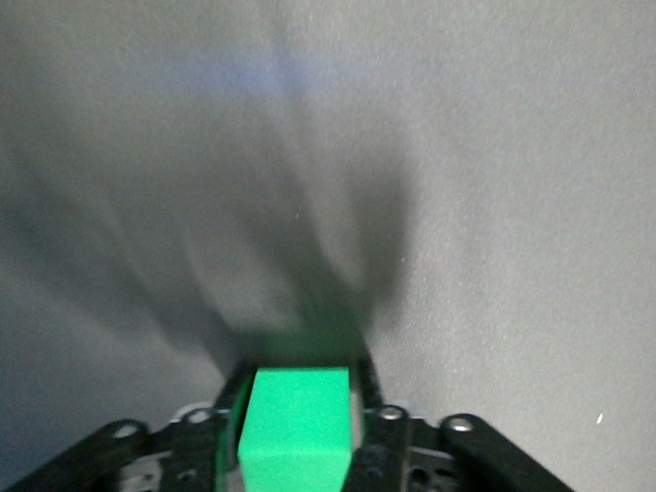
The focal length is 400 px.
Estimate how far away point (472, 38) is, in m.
0.111
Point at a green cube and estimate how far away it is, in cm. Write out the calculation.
Pixel: (294, 445)
Opposite edges: (243, 429), (351, 429)
Span in the image = 351 - 243 = 108 px
True span: about 3.3 cm
Depth = focal length * true span / span in the image = 400 * 3.3 / 108 = 12.2 cm
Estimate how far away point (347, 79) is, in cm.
11.5
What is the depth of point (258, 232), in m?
0.134
